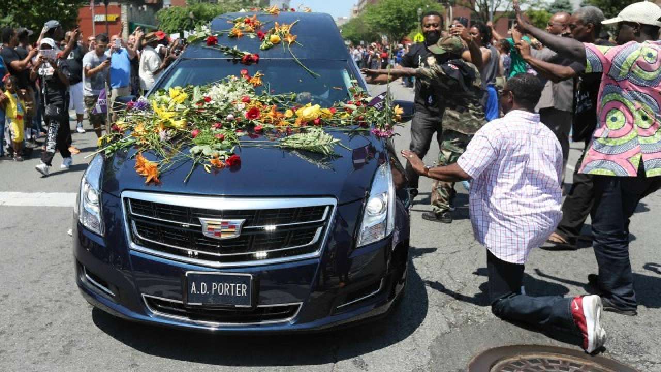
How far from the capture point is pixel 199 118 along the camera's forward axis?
15.9ft

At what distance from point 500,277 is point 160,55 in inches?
592

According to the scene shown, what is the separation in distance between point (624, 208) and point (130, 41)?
12.7 meters

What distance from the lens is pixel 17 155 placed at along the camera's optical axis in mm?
10898

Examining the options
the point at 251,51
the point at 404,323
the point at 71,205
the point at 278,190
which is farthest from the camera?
the point at 71,205

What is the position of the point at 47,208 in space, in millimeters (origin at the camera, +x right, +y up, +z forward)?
(-3156, -250, 7422)

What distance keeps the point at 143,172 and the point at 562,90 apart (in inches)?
219

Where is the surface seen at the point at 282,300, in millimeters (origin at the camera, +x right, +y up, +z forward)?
(-263, -625, 3623)

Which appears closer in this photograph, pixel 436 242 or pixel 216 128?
pixel 216 128

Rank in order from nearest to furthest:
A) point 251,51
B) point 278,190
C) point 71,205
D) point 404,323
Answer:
1. point 278,190
2. point 404,323
3. point 251,51
4. point 71,205

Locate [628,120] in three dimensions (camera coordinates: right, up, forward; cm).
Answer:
(200, 44, 446)

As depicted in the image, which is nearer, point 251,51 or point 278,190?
point 278,190

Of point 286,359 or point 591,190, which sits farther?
point 591,190

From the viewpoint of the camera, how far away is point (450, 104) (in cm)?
672

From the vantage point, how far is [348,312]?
149 inches

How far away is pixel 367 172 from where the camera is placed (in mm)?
4051

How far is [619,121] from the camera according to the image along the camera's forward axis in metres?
4.48

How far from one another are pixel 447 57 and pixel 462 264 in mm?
2175

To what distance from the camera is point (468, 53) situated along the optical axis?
6.75 m

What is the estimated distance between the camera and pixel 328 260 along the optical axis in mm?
3641

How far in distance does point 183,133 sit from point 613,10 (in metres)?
39.2

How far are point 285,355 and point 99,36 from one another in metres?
9.21

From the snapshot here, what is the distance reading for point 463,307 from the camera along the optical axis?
4.73 m
